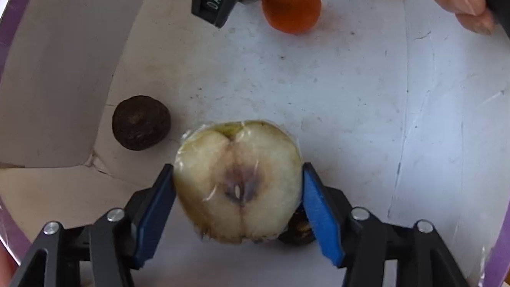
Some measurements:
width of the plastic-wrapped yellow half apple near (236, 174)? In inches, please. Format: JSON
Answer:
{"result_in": 2.3}
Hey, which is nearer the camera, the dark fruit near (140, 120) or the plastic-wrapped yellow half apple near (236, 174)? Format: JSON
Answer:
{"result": "plastic-wrapped yellow half apple"}
